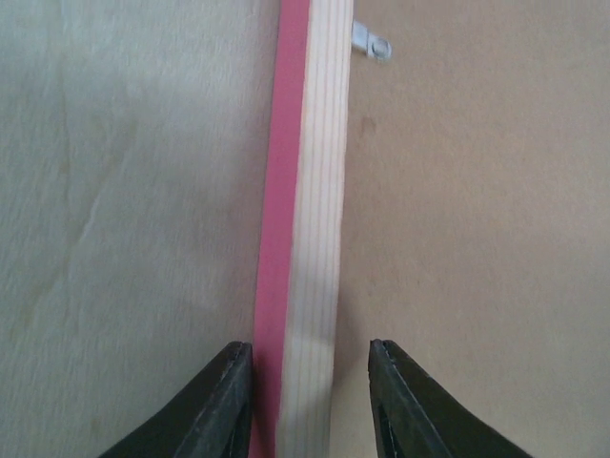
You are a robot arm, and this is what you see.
how far is the small metal clip seen at <376, 47> off the gripper centerline, left or right? Use centimeters. Just the number. Positive means left.
-2.0
Determine the vertical component, in the gripper camera image, of the small metal clip seen at <376, 47>'s offset from the gripper's pointing line. Use centimeters. Just the number. Positive means up.
7.3
find the forward offset of the small metal clip seen at <376, 47> from the fingertips along the approach axis
Use centimeters. Just the number.
5.9
